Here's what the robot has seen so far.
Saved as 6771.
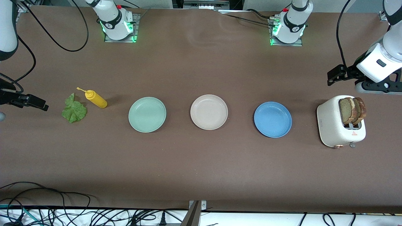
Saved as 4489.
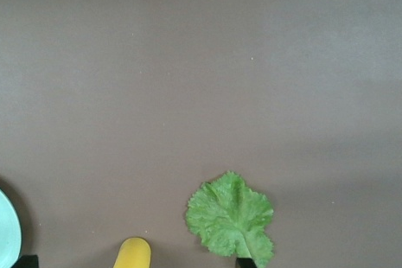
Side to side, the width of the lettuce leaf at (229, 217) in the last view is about 14.6 cm.
